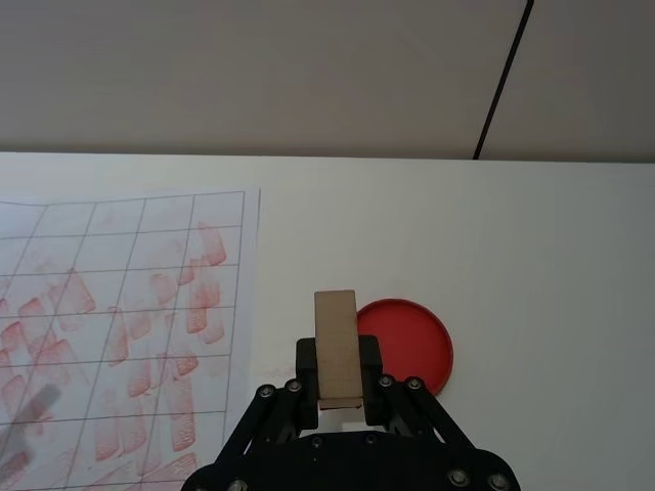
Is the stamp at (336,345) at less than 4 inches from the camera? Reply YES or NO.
NO
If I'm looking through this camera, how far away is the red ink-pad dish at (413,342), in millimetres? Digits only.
250
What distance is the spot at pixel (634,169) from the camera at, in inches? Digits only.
13.1
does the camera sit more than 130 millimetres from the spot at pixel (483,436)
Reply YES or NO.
YES
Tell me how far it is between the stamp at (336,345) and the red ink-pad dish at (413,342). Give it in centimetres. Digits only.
9.7
